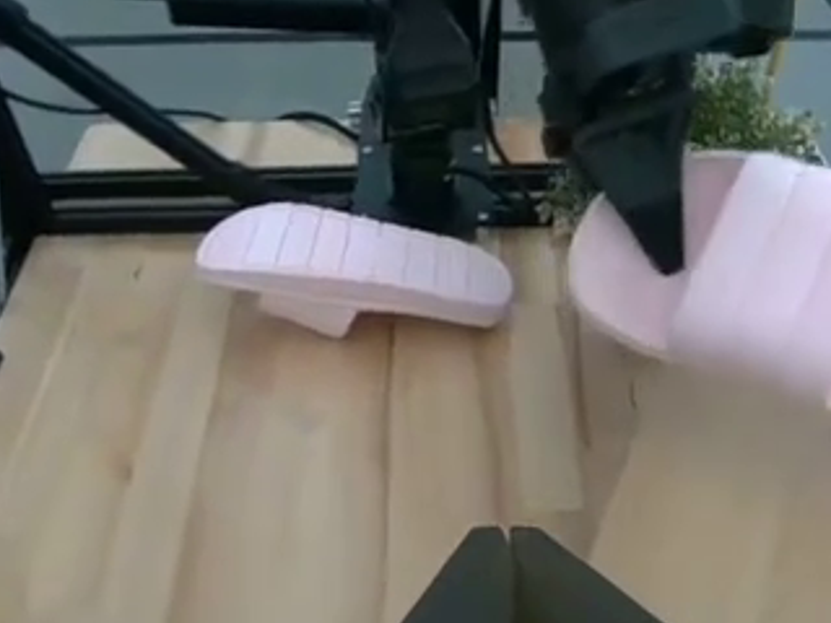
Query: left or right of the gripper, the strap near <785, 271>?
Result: Right.
